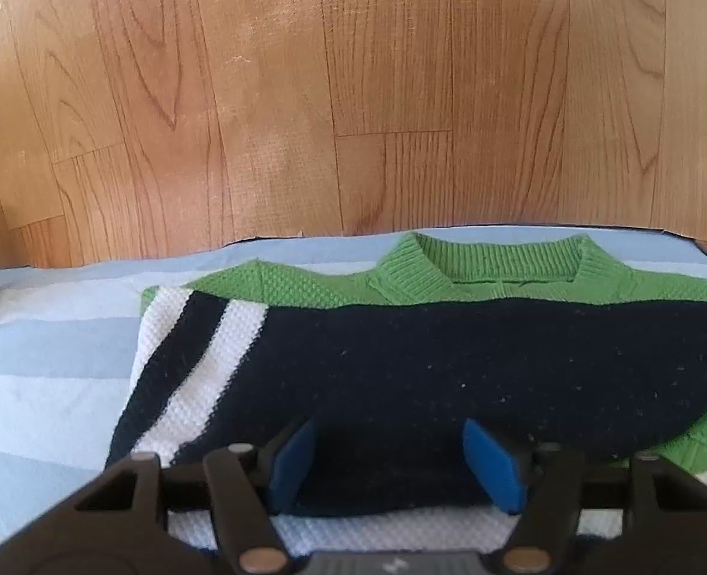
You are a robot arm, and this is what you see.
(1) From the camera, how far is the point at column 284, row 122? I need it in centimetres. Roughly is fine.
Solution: The depth is 30cm.
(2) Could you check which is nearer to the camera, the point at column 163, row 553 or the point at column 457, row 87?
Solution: The point at column 163, row 553 is closer.
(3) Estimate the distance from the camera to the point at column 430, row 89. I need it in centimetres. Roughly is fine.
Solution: Estimated at 28cm.
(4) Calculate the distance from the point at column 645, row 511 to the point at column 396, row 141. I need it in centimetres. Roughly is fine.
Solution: It's about 28cm.
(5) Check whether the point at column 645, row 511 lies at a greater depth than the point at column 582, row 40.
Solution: no
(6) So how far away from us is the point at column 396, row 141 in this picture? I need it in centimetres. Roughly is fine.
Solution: Its depth is about 30cm.
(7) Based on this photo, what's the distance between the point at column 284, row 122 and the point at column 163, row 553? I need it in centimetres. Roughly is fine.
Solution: The distance is about 29cm.
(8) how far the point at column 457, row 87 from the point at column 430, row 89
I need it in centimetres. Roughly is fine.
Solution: Somewhere around 2cm.
